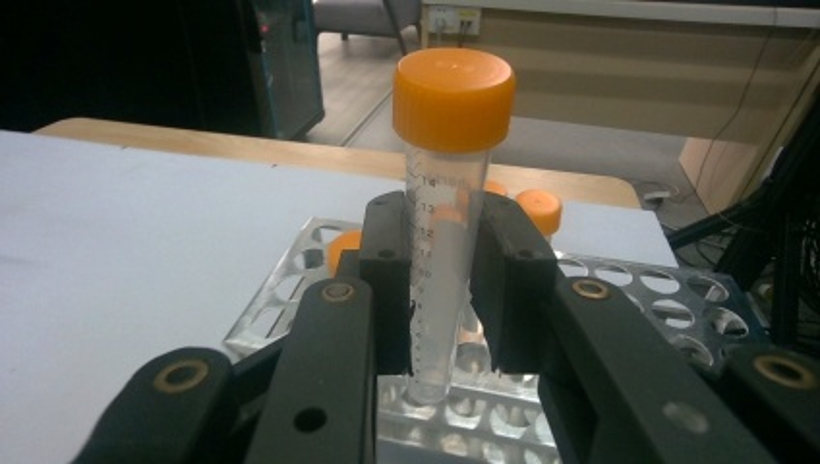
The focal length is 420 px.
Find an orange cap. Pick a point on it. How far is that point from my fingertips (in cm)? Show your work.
Where the fingertips would meet: at (442, 256), depth ~ 11.2 cm
Orange cap: at (453, 82), depth ~ 6.2 cm
Ahead = object depth - fingertip depth = 6.2 - 11.2 = -5.0 cm
Right of the fingertips ~ -0.2 cm
Down from the fingertips ~ -2.9 cm
Distance = sqrt(ahead**2 + right**2 + down**2) = sqrt((-5.0)**2 + (-0.2)**2 + (-2.9)**2) = 5.8 cm
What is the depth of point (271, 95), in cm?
164.0
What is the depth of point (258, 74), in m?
1.503
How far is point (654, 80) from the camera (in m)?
1.325
